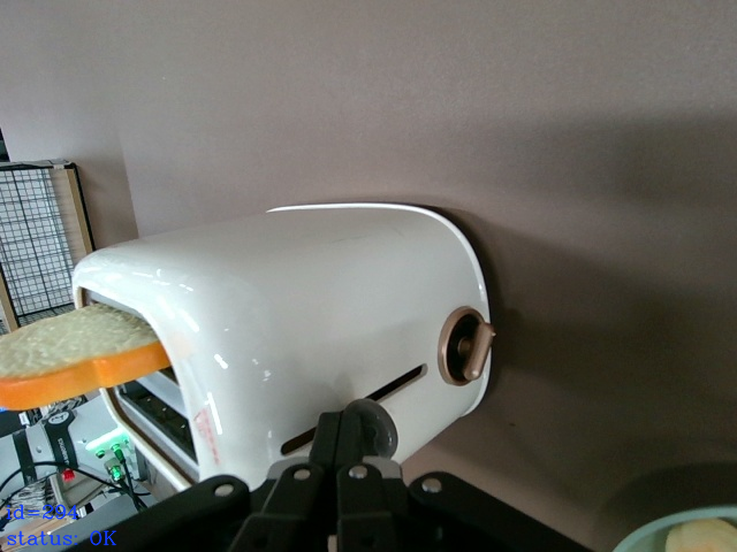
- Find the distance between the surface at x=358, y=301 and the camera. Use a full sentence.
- The estimated depth of the surface at x=358, y=301 from the camera is 7.2 in.
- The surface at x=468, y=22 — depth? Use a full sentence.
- The camera is separated from the surface at x=468, y=22 by 8.9 in.
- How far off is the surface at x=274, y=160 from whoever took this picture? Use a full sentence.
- The surface at x=274, y=160 lies at roughly 14.6 in from the camera.
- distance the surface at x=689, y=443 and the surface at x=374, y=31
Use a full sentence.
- A string stretched from the surface at x=689, y=443 to the surface at x=374, y=31 would measure 10.8 in.
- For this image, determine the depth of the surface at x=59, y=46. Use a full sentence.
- From the look of it, the surface at x=59, y=46 is 27.4 in from the camera.
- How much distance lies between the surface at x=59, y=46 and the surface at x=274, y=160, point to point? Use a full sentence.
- From the surface at x=59, y=46 to the surface at x=274, y=160 it is 23.3 in.
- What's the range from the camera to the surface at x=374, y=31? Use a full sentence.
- From the look of it, the surface at x=374, y=31 is 10.5 in from the camera.
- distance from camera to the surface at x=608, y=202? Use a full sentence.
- The depth at the surface at x=608, y=202 is 7.9 in.
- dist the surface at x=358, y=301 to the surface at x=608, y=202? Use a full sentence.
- From the surface at x=358, y=301 to the surface at x=608, y=202 it is 4.8 in.
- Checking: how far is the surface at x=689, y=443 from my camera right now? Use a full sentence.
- The camera is separated from the surface at x=689, y=443 by 7.9 in.
